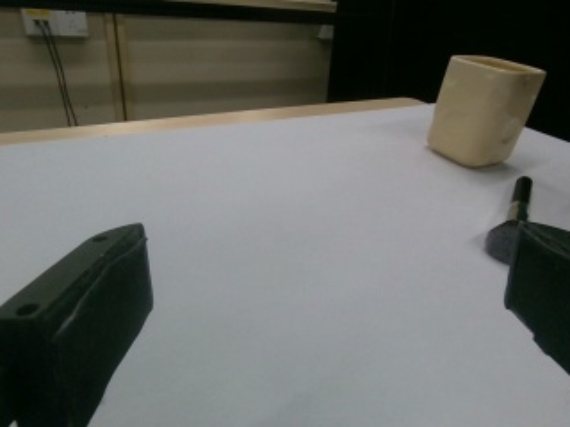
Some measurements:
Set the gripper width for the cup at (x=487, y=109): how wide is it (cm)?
10.0 cm
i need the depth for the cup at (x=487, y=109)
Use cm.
40.3 cm
